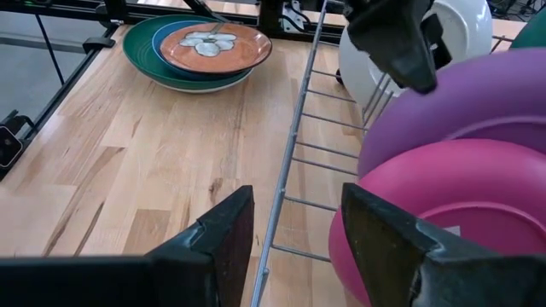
### Point to the pink plate, then give the depth in centimetres.
(426, 205), 19 centimeters

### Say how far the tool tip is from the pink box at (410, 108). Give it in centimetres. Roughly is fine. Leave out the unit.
can't see any pink box

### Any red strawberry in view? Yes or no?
no

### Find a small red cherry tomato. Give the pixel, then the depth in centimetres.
no small red cherry tomato in view

